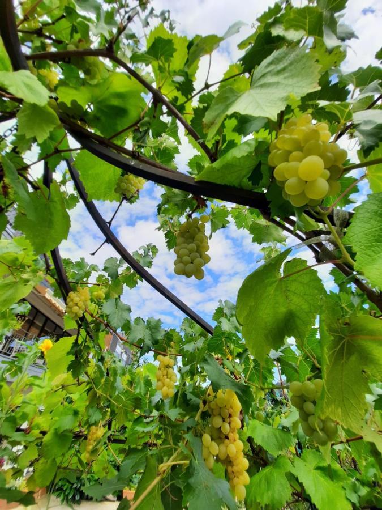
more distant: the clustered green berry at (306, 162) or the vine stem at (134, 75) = vine stem
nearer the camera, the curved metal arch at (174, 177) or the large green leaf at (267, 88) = large green leaf
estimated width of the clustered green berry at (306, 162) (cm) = 10.0
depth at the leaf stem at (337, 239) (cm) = 39.7
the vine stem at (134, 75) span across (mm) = 11
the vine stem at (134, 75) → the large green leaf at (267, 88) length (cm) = 27.7
